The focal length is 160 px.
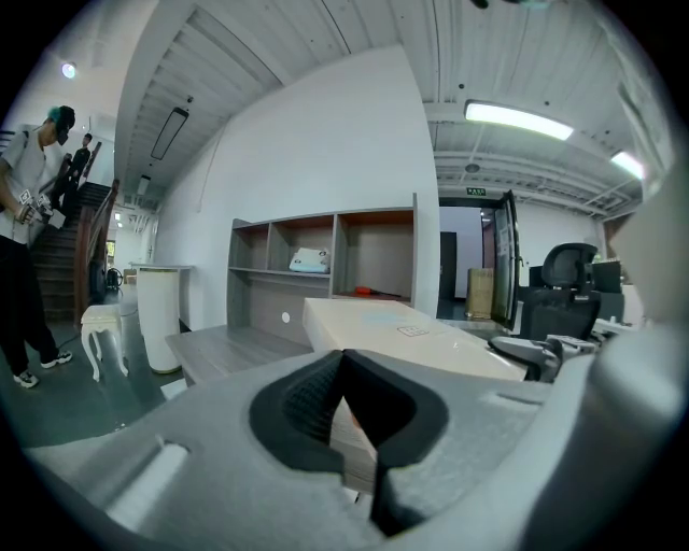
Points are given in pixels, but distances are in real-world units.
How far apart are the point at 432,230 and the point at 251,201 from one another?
3.274ft

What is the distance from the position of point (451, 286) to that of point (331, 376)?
4.559m

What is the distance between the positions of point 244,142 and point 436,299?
66.79 inches

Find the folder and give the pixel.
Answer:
(398, 329)

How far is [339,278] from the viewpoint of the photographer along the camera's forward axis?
0.564m

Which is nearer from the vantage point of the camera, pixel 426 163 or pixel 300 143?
pixel 426 163

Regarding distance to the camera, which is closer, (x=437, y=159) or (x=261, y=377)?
(x=261, y=377)

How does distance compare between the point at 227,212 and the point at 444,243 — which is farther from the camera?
the point at 444,243

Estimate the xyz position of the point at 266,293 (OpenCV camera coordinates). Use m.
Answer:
(-0.412, 0.111, 0.801)

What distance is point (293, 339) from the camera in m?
0.733

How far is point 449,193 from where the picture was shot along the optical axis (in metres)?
2.561

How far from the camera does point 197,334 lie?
60.9 centimetres

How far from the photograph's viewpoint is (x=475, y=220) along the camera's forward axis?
3077 millimetres

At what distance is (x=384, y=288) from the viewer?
23.21 inches

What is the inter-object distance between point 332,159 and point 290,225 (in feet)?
1.226

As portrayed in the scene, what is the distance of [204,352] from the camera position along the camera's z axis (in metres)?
0.485

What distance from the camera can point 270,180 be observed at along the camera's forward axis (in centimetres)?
82.6

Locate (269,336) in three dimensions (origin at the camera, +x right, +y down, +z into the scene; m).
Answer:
(-0.382, 0.326, 0.752)
